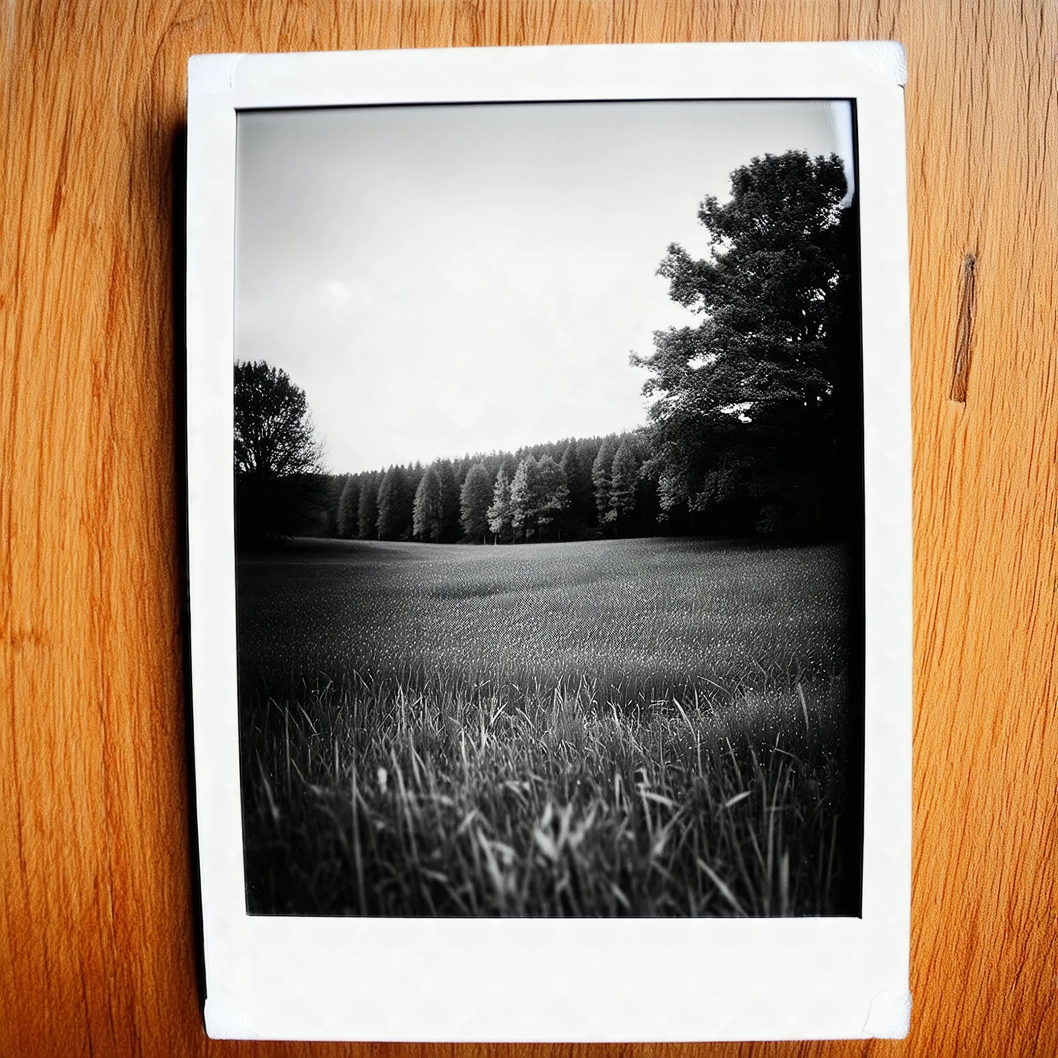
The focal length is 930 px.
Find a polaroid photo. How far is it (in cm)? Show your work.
Position in the image: (549, 539)
Opposite edges: (542, 50), (556, 1035)
Size in pixels = sqrt((556 - 542)^2 + (1035 - 50)^2) = 985 px
Physical size ≈ 10.5 cm
Depth = focal length * physical size / size in pixels = 930 * 10.5 / 985 = 9.9 cm
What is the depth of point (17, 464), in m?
0.105
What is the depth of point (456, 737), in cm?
10.0
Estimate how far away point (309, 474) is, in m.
0.099
